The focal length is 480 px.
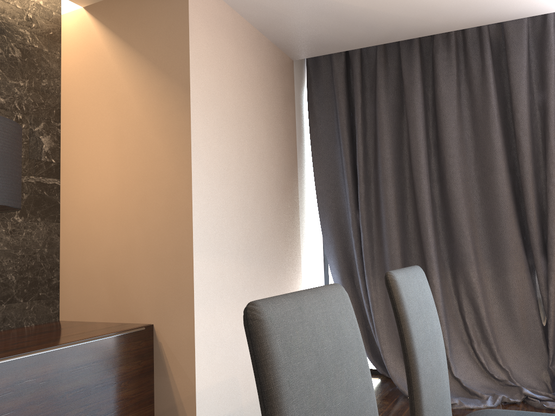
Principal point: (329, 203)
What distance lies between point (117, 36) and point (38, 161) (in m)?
0.83

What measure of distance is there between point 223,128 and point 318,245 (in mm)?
1579

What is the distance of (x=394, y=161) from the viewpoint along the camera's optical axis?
3625mm

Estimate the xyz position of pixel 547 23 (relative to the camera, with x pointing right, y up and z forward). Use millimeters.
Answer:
(1524, 1257, 3334)

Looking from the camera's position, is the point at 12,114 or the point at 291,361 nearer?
the point at 291,361

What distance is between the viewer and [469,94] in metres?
3.56

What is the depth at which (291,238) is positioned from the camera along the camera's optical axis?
136 inches

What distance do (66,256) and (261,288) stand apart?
113 cm

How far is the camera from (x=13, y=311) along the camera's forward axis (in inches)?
97.7

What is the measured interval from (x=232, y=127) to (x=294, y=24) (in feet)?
2.88

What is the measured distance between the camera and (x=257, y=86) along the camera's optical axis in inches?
123

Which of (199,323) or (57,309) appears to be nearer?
(199,323)

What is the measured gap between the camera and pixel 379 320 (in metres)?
3.48

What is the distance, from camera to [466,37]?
3549mm

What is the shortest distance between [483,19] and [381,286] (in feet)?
6.54

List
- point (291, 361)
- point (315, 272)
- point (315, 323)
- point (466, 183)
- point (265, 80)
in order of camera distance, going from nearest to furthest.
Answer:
point (291, 361), point (315, 323), point (265, 80), point (466, 183), point (315, 272)

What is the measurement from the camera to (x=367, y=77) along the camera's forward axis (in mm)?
3834

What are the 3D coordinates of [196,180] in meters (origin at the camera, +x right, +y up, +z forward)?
(-0.68, 0.12, 2.41)

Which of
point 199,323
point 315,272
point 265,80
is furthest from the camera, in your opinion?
point 315,272

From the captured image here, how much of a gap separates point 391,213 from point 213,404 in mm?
1803

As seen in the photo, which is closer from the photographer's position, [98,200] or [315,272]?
[98,200]

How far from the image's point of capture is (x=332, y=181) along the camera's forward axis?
3912 mm

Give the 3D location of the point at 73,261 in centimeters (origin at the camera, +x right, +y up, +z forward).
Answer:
(-145, -33, 269)
